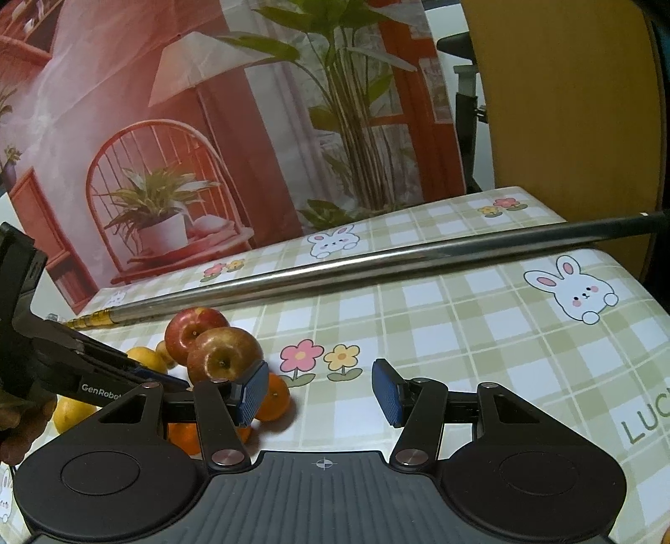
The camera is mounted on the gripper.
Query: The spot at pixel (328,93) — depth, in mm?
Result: 529 millimetres
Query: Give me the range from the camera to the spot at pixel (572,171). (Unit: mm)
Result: 327 millimetres
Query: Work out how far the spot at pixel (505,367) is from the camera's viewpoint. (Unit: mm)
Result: 200 millimetres
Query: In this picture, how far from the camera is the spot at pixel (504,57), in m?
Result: 0.310 metres
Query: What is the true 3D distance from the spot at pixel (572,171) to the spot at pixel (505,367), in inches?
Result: 13.9 inches
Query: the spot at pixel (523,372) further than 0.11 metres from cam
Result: yep
